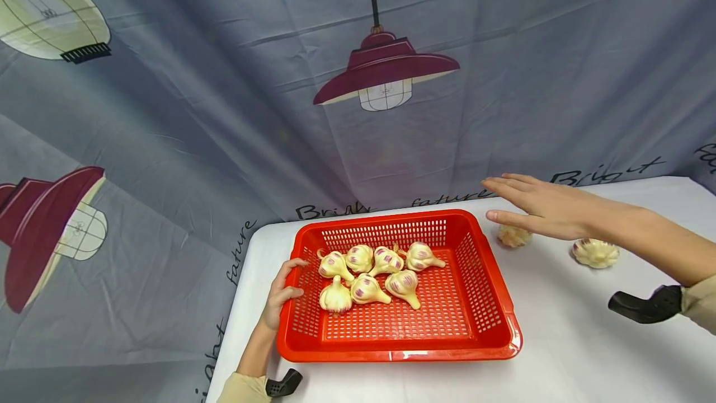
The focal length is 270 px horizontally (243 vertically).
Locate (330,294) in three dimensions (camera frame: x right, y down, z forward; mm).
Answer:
(-36, 190, 486)

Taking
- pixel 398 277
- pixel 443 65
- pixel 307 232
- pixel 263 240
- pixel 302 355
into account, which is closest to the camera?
pixel 443 65

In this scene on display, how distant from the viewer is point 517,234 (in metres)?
0.511

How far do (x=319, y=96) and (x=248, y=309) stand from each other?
19.81 inches

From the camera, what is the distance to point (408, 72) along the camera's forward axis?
14.34 inches

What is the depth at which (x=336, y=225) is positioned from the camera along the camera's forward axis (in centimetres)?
54.0

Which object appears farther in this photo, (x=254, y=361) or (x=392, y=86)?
(x=254, y=361)

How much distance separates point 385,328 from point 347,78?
46.3 centimetres

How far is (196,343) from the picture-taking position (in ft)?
1.542

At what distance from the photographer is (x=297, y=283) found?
0.481m

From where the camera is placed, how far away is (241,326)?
1.810 ft

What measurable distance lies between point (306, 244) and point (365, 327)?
206mm

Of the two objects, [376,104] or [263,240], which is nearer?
[376,104]

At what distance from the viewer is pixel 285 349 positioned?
0.402 meters

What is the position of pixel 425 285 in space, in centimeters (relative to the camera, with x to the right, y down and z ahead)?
(14.8, 18.3, 52.2)

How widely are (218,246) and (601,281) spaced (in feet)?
2.458

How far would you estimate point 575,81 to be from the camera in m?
0.401

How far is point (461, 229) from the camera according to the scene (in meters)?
0.503

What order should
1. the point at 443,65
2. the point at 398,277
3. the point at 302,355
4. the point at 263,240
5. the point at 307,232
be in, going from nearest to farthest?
the point at 443,65 < the point at 302,355 < the point at 398,277 < the point at 307,232 < the point at 263,240

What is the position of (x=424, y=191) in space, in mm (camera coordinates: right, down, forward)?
(170, -25, 609)

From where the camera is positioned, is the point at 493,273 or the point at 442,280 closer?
the point at 493,273

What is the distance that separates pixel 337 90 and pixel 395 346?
41.8cm

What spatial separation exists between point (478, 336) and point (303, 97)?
49.3cm
